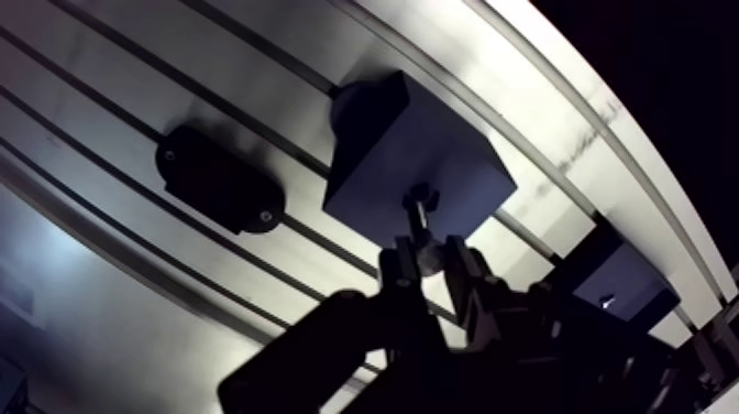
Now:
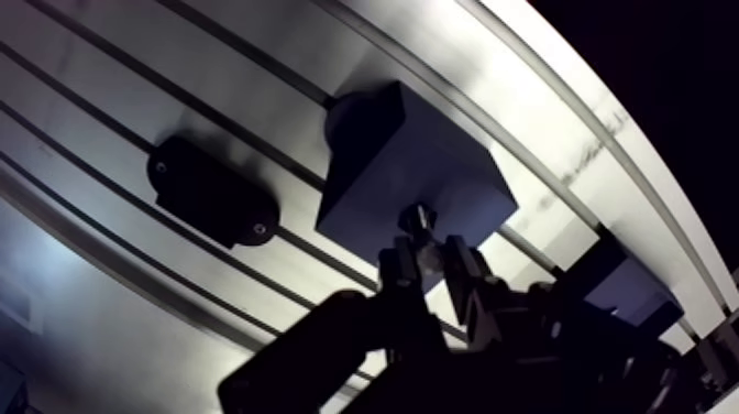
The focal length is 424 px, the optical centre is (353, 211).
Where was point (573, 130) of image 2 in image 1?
[568, 119]
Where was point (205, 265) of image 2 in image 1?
[210, 254]
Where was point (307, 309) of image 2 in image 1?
[312, 300]
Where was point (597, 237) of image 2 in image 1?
[594, 224]
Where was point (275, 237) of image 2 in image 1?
[280, 224]
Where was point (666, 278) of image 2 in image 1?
[663, 265]
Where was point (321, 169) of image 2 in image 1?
[326, 156]
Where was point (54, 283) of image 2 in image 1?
[58, 275]
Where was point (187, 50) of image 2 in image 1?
[197, 41]
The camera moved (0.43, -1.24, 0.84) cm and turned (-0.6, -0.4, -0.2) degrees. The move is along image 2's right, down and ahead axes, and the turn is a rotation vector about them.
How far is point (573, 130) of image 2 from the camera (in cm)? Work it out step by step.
In image 1: (568, 119)
Lens distortion: too large to triangulate
Depth ~ 24.6 cm
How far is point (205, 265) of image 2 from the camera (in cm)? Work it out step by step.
In image 1: (210, 254)
Lens distortion: too large to triangulate
Depth ~ 32.6 cm
